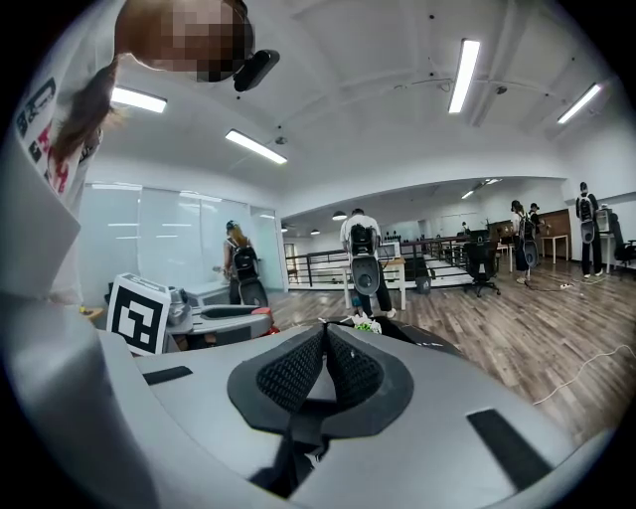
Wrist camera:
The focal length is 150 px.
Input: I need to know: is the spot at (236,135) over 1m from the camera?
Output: Yes.
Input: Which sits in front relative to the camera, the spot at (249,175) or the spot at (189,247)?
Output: spot at (189,247)
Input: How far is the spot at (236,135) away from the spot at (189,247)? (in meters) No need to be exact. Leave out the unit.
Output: 1.9
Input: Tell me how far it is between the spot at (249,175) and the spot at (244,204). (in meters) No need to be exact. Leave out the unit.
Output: 0.8
